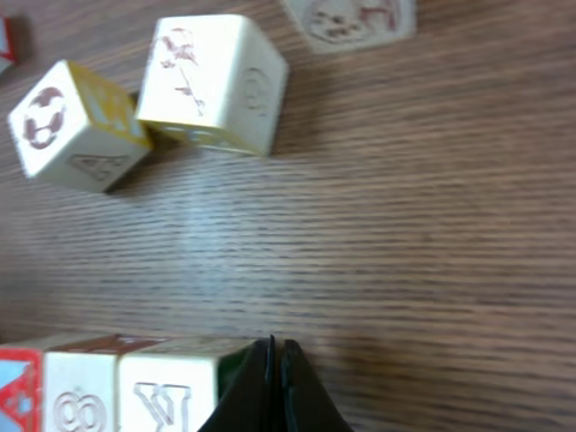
Question: gripper aperture needed for the pale cube near (81,138)?
Answer: around 45 mm

Question: Report the depth value at the pale cube near (81,138).
Answer: around 121 mm

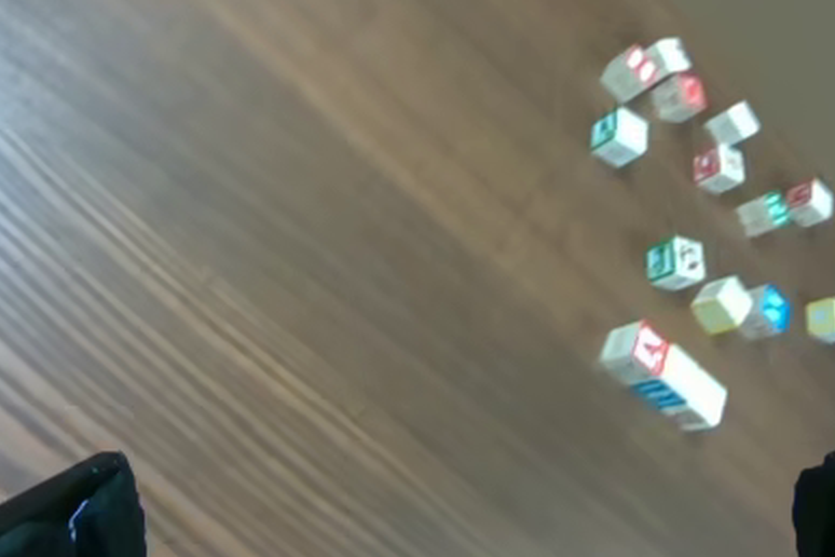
Question: gripper aperture needed for the soccer-ball cube near (678,253)?
Answer: around 44 mm

Question: Report the depth value at the soccer-ball cube near (678,253).
Answer: around 523 mm

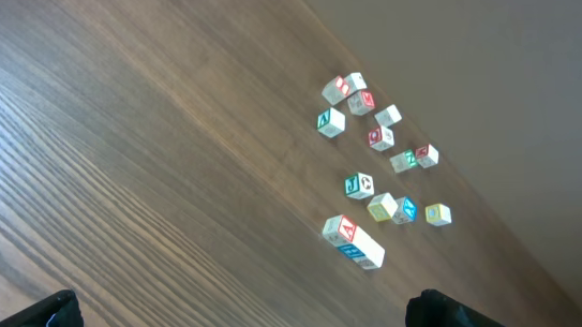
Question: gripper aperture needed for the pale figure cube near (382,207)?
Answer: around 41 mm

Question: Report the depth value at the pale figure cube near (382,207).
Answer: around 529 mm

